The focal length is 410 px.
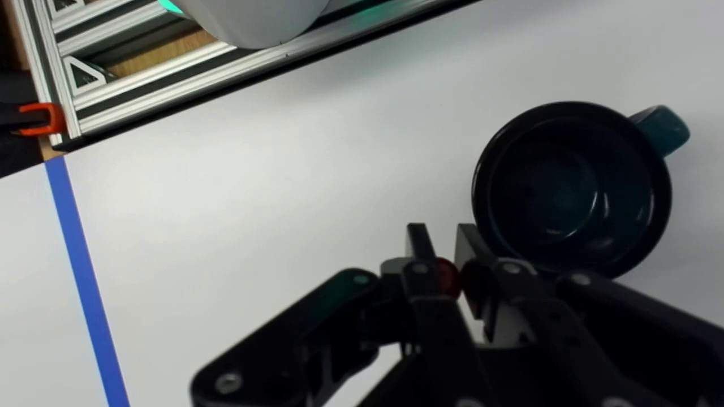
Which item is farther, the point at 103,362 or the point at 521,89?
the point at 103,362

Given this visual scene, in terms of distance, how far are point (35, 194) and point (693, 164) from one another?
1.866 ft

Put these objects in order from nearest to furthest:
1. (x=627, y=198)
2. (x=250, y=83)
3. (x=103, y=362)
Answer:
1. (x=627, y=198)
2. (x=250, y=83)
3. (x=103, y=362)

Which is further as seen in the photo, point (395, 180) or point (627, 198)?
point (395, 180)

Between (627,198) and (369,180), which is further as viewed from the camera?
(369,180)

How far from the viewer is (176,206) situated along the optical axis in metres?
0.379

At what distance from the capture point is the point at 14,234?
0.417 m

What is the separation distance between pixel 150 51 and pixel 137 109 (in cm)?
7.0

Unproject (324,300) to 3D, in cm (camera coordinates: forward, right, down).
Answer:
(11.0, -1.1, 2.5)

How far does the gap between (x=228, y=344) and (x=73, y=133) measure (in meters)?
0.245

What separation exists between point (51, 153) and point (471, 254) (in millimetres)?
440

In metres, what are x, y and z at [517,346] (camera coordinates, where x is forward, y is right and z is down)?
(0.098, 0.036, 0.033)

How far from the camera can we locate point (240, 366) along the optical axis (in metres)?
0.087

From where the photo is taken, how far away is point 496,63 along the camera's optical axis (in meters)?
0.318

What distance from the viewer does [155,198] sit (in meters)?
0.383

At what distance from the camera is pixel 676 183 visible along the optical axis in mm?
297

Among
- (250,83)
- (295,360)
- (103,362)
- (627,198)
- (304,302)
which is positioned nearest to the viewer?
(295,360)

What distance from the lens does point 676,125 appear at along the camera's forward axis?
0.226 meters

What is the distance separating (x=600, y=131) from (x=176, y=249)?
0.349 m

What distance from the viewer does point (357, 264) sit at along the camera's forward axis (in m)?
0.348

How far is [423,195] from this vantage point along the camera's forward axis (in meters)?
0.334

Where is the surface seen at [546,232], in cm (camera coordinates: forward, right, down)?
(28.7, 12.6, 1.9)

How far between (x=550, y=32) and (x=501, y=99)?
2.31 inches
